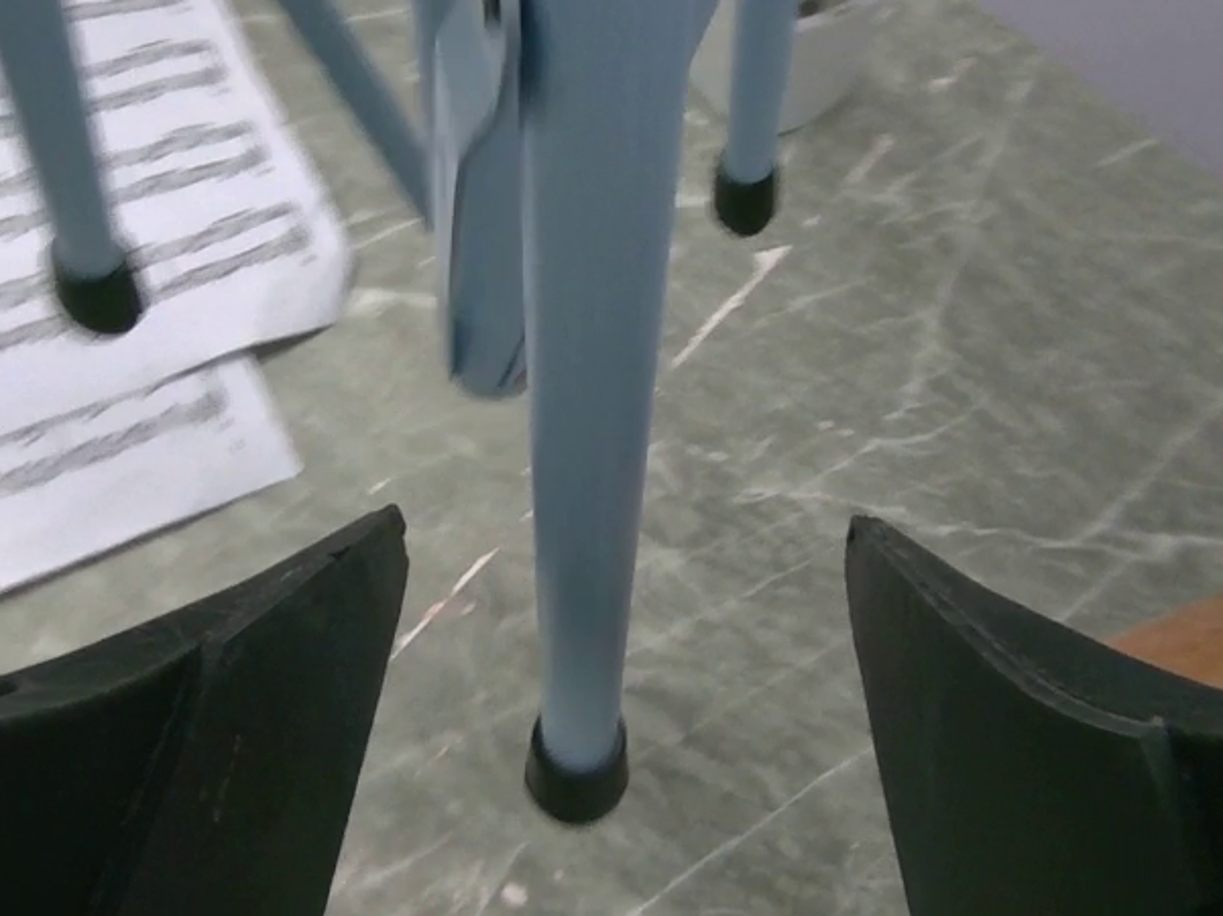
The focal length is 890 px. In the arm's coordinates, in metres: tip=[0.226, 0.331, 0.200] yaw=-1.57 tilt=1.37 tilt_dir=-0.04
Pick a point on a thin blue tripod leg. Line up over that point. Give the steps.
Thin blue tripod leg: pixel (72, 172)
Spot straight below the gripper: (521, 726)
Error right in the picture: about -0.108 m
Error up in the picture: about 0.069 m
Picture right, in the arm's axes = (cos(yaw), sin(yaw)) = (cos(-1.57), sin(-1.57)) = (0.001, -1.000)
Picture up, in the arm's axes = (-sin(yaw), cos(yaw)) = (1.000, 0.001)
Move = error right * picture right + error up * picture up = -0.108 * (0.001, -1.000) + 0.069 * (1.000, 0.001) = (0.069, 0.108) m
Target = tip + move = (0.226, 0.331) + (0.069, 0.108) = (0.295, 0.439) m
Distance to move = sqrt(0.069^2 + 0.108^2) = 0.128 m
Lined up to begin with (within 0.02 m)? 0.128 >= 0.02, so no
